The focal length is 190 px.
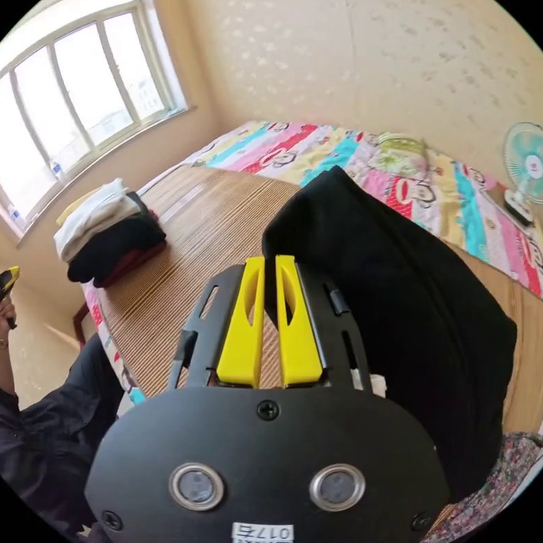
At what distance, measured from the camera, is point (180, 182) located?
0.858 metres

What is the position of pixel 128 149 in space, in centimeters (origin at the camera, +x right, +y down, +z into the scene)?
(-106.5, -89.3, 103.2)

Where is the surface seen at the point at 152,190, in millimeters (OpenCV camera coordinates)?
(-640, -428, 876)

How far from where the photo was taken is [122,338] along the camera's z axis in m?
0.421

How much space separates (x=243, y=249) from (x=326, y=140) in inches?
32.20

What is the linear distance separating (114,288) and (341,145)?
46.07 inches

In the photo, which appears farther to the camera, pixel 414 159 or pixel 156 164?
pixel 156 164

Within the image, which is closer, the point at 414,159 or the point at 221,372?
the point at 221,372

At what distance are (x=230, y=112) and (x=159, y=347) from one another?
1.801 meters

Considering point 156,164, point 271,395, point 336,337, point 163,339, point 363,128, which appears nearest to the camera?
point 271,395

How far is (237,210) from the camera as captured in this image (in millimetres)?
634

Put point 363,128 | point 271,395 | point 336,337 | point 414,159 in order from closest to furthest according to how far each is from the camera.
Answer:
1. point 271,395
2. point 336,337
3. point 414,159
4. point 363,128

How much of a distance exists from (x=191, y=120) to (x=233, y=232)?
1447mm

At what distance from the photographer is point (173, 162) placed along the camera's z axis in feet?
4.342

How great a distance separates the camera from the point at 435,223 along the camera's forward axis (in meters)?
0.469

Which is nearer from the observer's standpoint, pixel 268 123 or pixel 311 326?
pixel 311 326

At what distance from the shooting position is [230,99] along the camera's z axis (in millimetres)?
1208

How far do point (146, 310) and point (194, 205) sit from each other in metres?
0.444

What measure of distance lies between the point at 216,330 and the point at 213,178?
89.2 cm

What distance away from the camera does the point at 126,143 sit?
3.272 ft

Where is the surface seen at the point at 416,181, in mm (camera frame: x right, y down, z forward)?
(576, -348, 591)

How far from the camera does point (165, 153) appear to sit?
4.103 ft

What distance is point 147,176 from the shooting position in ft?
4.002
